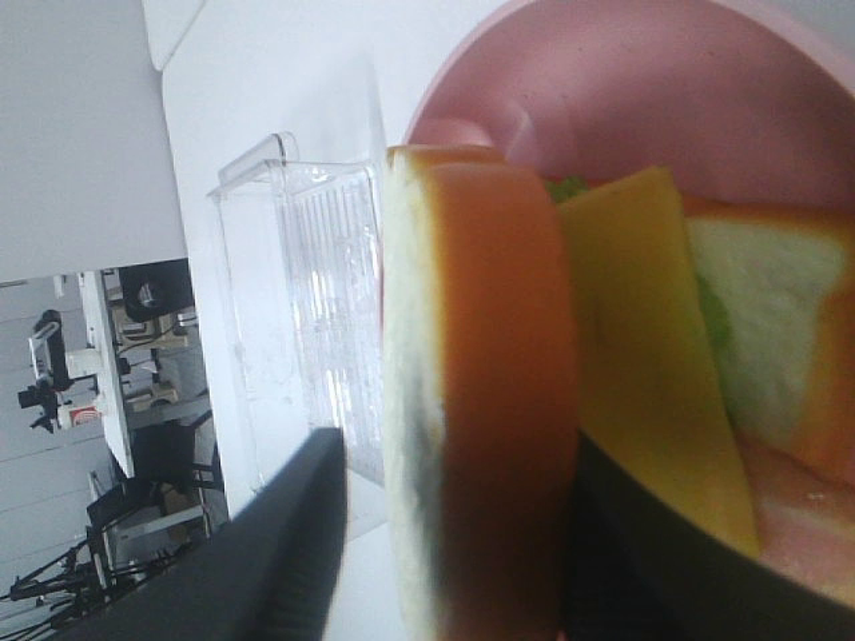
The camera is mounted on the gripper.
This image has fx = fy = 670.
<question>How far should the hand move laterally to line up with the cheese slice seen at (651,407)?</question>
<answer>About 4.8 centimeters to the right.</answer>
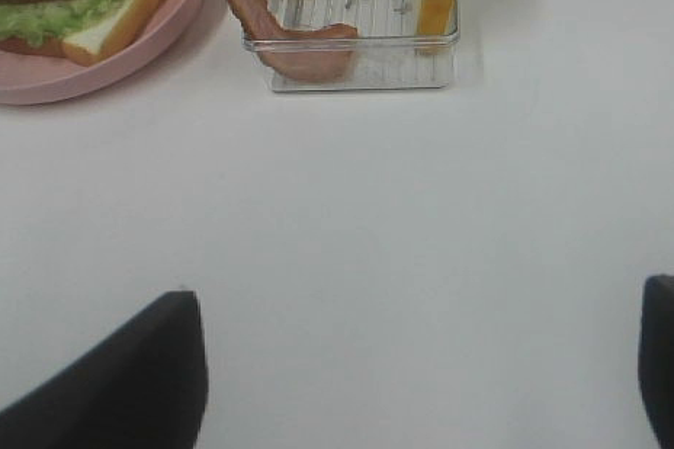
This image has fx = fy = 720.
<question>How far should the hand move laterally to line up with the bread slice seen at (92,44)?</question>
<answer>About 20.4 centimeters to the left.</answer>
